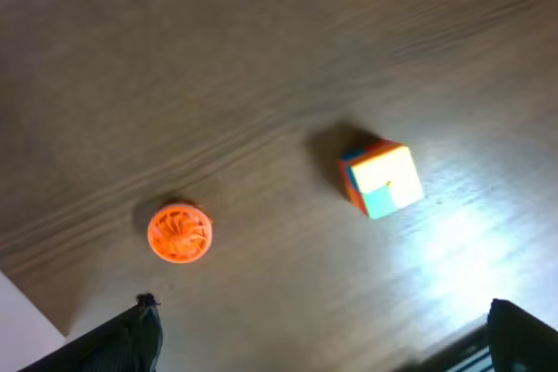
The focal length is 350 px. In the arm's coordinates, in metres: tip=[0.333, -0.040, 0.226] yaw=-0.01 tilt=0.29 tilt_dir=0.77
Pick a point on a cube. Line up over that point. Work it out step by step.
Cube: at (377, 167)
Going straight down, the gripper lands at: (263, 173)
Offset right in the picture ≈ 0.090 m
Offset up in the picture ≈ 0.011 m
Picture right, in the arm's axes = (cos(yaw), sin(yaw)) = (cos(-0.01), sin(-0.01)) = (1.000, -0.010)
Picture up, in the arm's axes = (-sin(yaw), cos(yaw)) = (0.010, 1.000)
Move = offset right * picture right + offset up * picture up = 0.090 * (1.000, -0.010) + 0.011 * (0.010, 1.000) = (0.090, 0.010) m
Goal = tip + move = (0.333, -0.040) + (0.090, 0.010) = (0.423, -0.030) m
Length of the move = sqrt(0.090^2 + 0.010^2) = 0.091 m
Lined up to begin with (within 0.02 m)? 0.091 >= 0.02, so no
